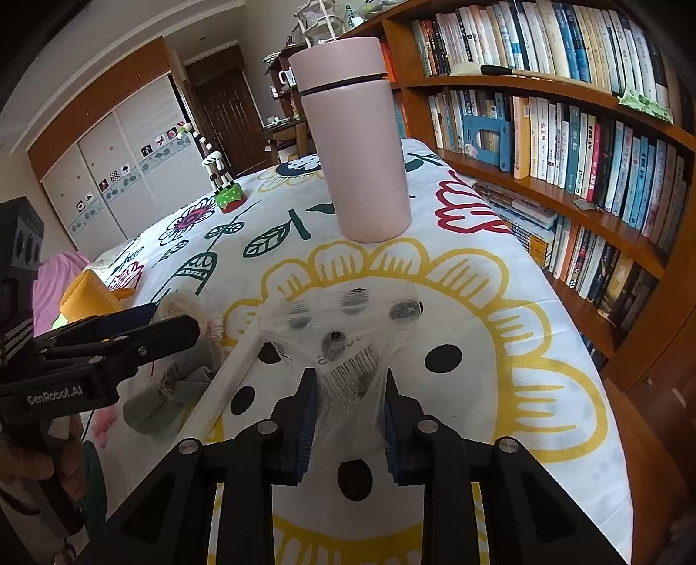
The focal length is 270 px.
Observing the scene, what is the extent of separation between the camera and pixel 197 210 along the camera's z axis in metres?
0.438

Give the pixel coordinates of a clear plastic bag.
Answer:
(344, 330)

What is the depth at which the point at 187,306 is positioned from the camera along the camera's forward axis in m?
0.153

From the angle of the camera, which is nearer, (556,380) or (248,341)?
(556,380)

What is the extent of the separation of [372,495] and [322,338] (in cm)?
9.2

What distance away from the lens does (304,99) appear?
0.453ft

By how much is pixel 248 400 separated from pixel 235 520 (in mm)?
107

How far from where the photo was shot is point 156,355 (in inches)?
4.36

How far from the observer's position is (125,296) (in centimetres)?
27.6

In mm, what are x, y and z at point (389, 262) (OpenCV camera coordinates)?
(29, -32, 190)

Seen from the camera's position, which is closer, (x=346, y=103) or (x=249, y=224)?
(x=346, y=103)

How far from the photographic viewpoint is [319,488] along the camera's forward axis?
101 mm

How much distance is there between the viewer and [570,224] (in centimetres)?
45.3

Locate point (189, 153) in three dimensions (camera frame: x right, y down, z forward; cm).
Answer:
(-191.9, -183.2, 240.5)

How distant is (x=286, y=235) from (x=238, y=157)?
5.225 meters

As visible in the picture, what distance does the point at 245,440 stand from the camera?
6.8 cm

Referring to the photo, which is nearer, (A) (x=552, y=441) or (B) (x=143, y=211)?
(A) (x=552, y=441)

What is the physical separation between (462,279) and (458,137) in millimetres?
732
